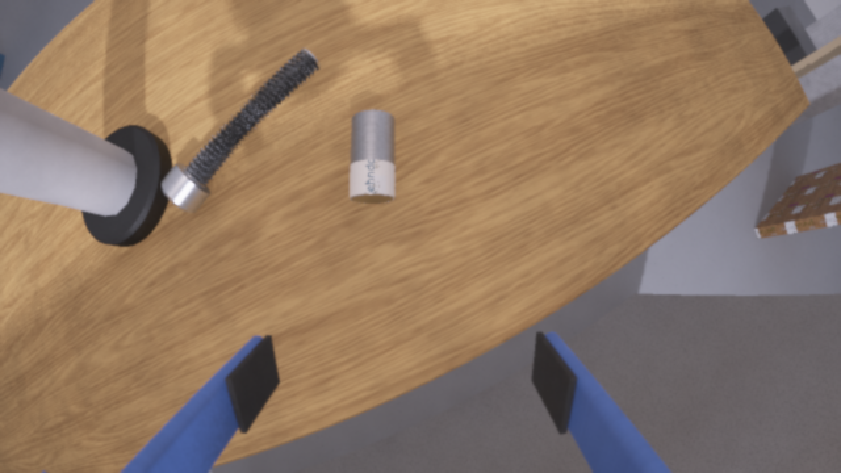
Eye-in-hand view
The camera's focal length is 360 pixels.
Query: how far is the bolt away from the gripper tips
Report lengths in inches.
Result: 6.7 inches
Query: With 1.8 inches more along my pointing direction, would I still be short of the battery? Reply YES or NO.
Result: YES
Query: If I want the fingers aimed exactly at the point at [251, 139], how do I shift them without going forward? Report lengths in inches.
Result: 4.2 inches to the left, then 3.8 inches up
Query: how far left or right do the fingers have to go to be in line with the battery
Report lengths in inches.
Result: 0.8 inches to the left
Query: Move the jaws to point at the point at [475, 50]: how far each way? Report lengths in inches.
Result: 1.8 inches to the right, then 6.3 inches up
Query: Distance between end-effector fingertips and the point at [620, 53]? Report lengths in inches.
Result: 11.3 inches
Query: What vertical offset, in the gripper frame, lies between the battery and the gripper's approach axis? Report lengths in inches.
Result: 3.1 inches up
